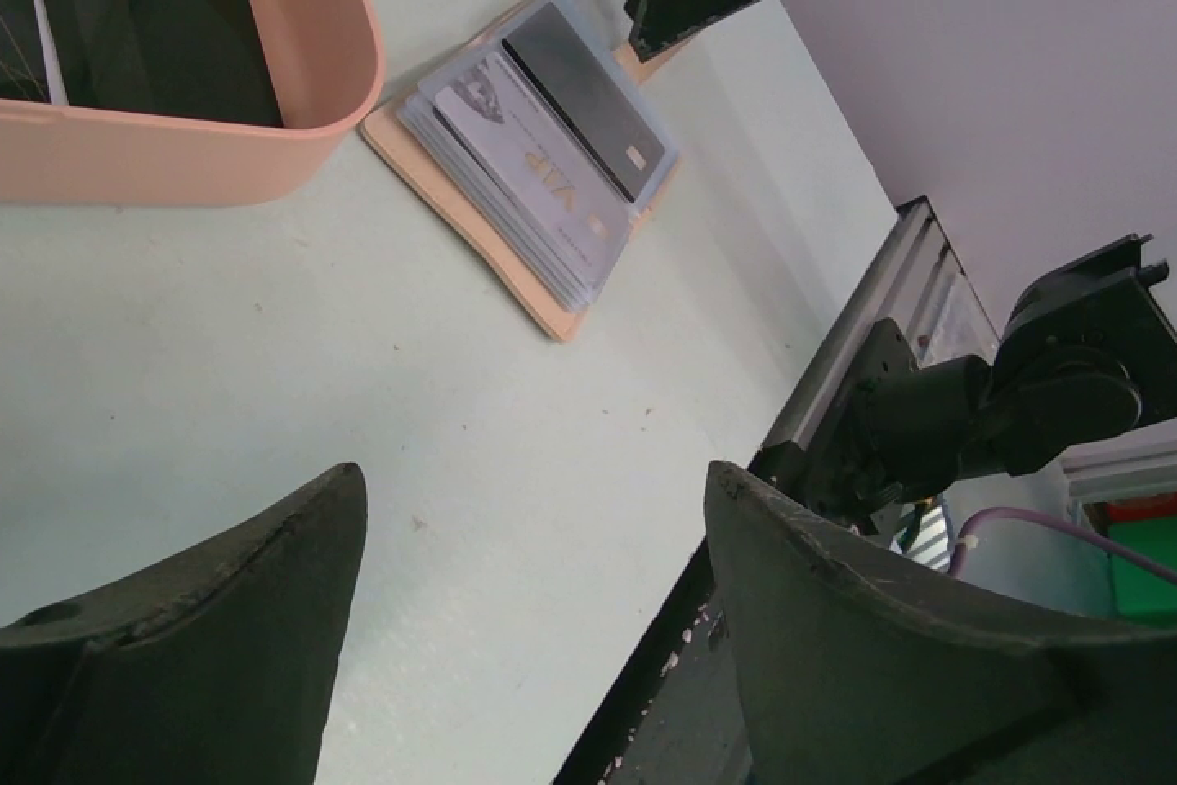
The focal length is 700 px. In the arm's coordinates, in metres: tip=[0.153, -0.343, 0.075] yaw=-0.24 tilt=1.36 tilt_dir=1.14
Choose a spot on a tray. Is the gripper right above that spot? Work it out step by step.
Tray: at (89, 148)
Spot straight below the gripper: (379, 533)
Gap right in the image ≈ -0.092 m
Gap up in the image ≈ 0.063 m
Image right, in the arm's axes = (cos(yaw), sin(yaw)) = (cos(-0.24), sin(-0.24)) = (0.971, -0.238)
Image up, in the arm's axes = (-sin(yaw), cos(yaw)) = (0.238, 0.971)
Move = gap right × image right + gap up × image up = -0.092 × (0.971, -0.238) + 0.063 × (0.238, 0.971) = (-0.074, 0.083) m
New position = tip + move = (0.153, -0.343) + (-0.074, 0.083) = (0.079, -0.260) m
Distance to move = √((-0.074)² + 0.083²) = 0.111 m
Lined up (within 0.02 m)? 0.111 ≥ 0.02, so no
